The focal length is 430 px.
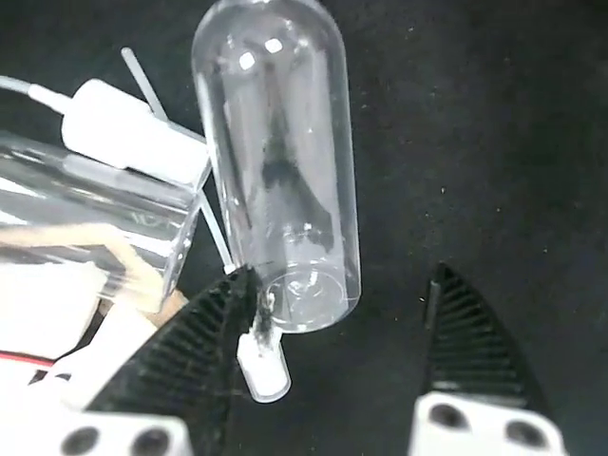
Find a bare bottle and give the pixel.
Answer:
[280,161]

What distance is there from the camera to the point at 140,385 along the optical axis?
0.290 feet

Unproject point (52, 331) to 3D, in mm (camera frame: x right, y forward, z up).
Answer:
(-90, 159, -40)

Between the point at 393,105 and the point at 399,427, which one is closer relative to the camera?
the point at 393,105

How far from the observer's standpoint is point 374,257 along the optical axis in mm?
168

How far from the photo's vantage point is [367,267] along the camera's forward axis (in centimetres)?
17.0

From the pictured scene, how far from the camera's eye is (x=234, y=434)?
0.684 feet

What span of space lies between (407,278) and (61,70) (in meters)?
0.143

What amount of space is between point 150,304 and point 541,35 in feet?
0.515

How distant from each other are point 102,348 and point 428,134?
0.131 meters

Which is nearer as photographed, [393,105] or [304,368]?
[393,105]

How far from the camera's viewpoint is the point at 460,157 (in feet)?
0.496

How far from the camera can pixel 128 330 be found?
0.143m

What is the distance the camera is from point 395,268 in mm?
170

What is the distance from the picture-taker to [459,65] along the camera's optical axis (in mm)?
138

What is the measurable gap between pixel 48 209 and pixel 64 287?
3.1 cm

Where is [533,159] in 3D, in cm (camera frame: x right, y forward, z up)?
(8.2, 15.2, 2.3)
